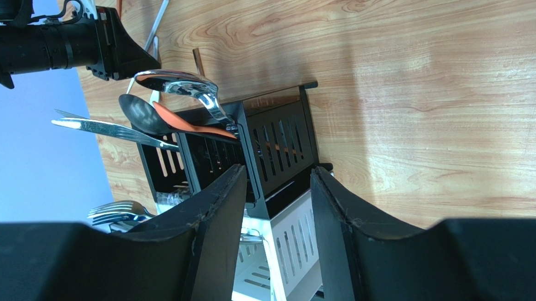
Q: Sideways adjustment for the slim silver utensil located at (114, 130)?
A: left 18.1 cm
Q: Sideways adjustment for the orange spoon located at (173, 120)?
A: left 8.9 cm
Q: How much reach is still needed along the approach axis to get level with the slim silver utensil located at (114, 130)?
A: approx. 13.0 cm
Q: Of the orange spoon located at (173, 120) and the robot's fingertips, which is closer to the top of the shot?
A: the orange spoon located at (173, 120)
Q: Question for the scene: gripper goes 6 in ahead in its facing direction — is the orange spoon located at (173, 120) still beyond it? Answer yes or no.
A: no
